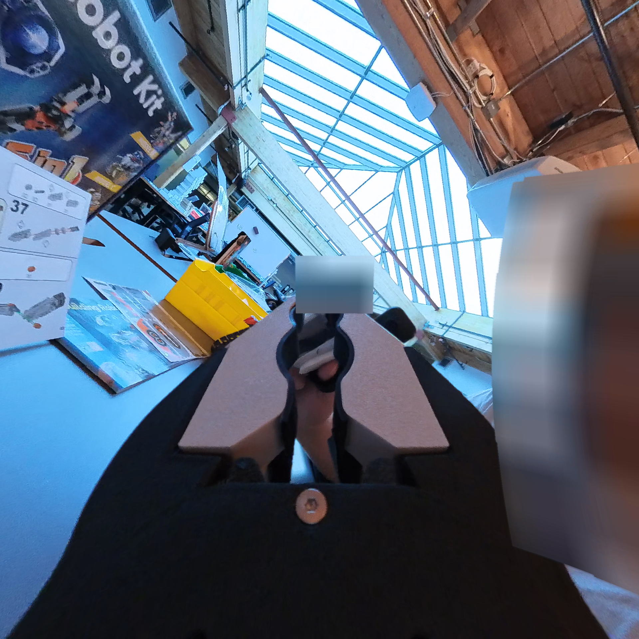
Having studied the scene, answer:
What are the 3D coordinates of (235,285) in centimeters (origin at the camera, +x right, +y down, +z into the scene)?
(-22.6, -9.1, 72.5)

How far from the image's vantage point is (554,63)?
6.366 ft

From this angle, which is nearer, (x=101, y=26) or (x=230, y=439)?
(x=230, y=439)

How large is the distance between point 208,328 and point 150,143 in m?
0.373

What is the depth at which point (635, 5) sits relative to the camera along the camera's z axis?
1.521 meters

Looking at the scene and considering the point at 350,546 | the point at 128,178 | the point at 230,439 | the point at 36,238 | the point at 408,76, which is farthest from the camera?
the point at 408,76

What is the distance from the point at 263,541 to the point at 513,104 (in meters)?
3.365

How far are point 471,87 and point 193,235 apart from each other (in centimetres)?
393.0

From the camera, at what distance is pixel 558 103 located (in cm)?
209.3

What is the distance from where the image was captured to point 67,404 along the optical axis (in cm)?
19.5

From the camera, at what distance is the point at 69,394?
202 millimetres

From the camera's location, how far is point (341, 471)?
37.1cm

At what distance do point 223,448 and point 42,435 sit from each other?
18.5cm

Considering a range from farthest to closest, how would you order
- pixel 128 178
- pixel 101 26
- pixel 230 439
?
pixel 128 178
pixel 101 26
pixel 230 439

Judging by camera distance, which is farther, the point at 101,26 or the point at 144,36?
the point at 144,36

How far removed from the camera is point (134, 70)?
0.174m

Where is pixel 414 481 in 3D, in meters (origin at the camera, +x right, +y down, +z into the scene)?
(0.021, 0.035, 0.058)

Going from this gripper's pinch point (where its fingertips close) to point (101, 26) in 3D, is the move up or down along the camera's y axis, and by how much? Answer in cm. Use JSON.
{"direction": "up", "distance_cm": 14.1}

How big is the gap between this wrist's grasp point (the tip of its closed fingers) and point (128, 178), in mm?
235

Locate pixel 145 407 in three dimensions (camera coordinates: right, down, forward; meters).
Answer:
(-0.166, 0.083, 0.255)

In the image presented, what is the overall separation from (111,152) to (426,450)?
11.41 inches

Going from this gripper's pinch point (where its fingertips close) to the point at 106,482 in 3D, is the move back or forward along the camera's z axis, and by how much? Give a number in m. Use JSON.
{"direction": "back", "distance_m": 0.095}

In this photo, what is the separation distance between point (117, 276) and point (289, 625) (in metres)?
0.541

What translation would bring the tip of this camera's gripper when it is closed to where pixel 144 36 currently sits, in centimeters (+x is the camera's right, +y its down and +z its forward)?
(-10.6, -15.8, 1.0)

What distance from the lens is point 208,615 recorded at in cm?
3.9

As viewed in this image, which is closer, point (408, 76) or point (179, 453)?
point (179, 453)

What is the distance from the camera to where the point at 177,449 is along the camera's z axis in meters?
0.064
